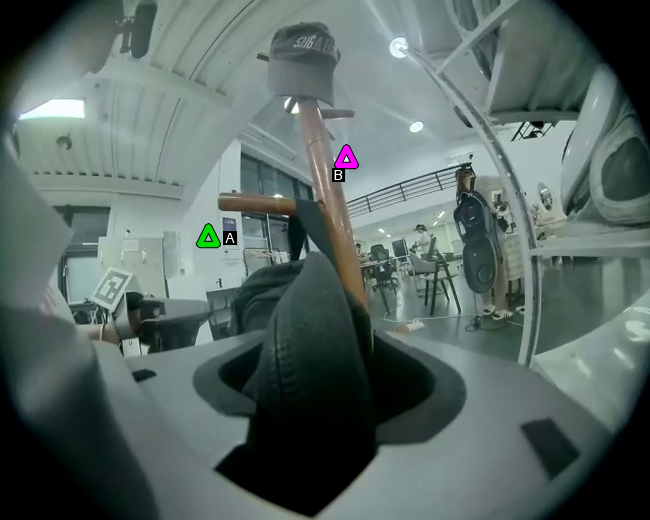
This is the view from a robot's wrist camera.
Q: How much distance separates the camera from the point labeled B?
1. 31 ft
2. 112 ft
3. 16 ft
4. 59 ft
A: 3. 16 ft
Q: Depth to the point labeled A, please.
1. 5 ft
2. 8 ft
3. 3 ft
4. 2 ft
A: 2. 8 ft
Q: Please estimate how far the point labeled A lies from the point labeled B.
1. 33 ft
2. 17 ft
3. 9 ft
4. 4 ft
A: 2. 17 ft
